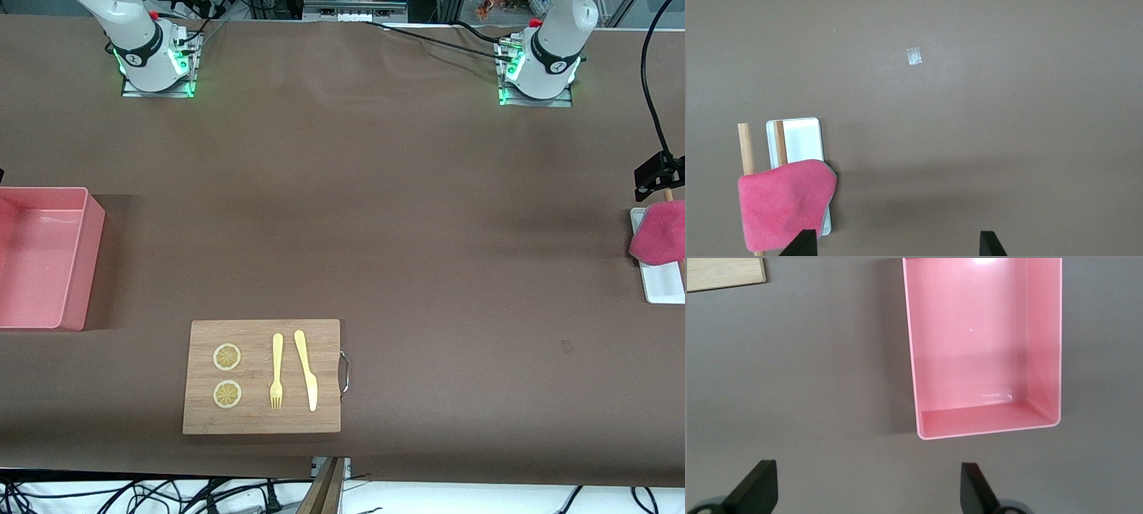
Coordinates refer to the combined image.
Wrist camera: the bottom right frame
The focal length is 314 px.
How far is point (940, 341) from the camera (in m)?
0.588
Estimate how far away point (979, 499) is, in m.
0.116
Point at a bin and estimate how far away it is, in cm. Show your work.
Position in the image: (911, 338)
Endpoints: (909, 340), (1061, 326)
Size in pixels = √((1061 - 909)² + (340 - 326)²) = 153 px
True size ≈ 25.5 cm
Distance = focal length × true size / size in pixels = 314 × 25.5 / 153 = 52.3 cm
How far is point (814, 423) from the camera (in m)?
0.612
